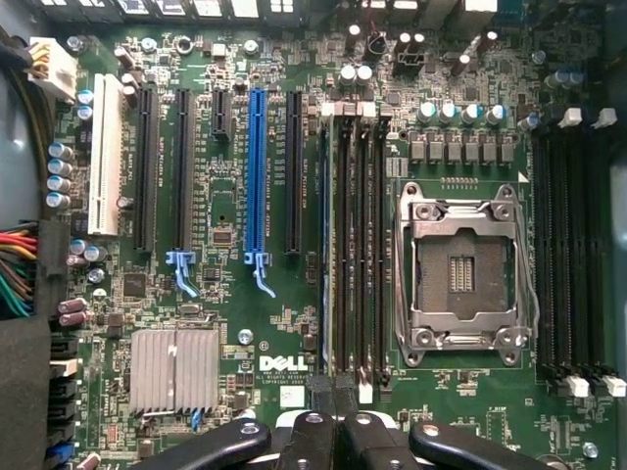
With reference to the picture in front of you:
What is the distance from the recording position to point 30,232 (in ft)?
0.620

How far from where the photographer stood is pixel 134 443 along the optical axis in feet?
0.682

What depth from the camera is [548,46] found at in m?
0.230

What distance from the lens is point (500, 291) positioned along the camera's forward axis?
0.715 ft

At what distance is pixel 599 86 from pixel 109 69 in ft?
0.952

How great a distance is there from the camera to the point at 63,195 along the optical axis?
20.9 cm

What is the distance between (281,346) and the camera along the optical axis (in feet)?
0.702

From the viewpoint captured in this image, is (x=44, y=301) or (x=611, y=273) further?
(x=611, y=273)

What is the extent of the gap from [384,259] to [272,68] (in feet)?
0.419

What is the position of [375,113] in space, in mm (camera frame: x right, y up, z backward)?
(36, 73, -223)

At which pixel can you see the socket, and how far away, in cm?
(460, 265), 21.8 cm

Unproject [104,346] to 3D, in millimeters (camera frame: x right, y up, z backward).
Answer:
(-114, -59, -210)

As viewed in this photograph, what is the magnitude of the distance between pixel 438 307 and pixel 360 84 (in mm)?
135

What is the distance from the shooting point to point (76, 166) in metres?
0.215

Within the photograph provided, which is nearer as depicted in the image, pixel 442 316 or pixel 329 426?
pixel 329 426

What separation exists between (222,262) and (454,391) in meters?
0.149

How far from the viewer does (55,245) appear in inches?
7.81
